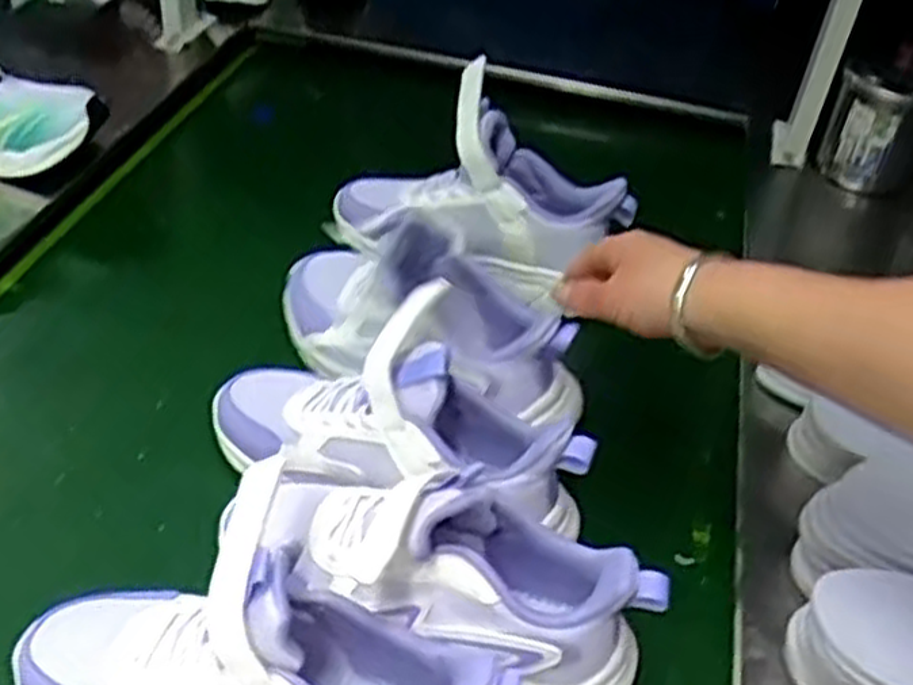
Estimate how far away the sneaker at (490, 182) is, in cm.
74.0
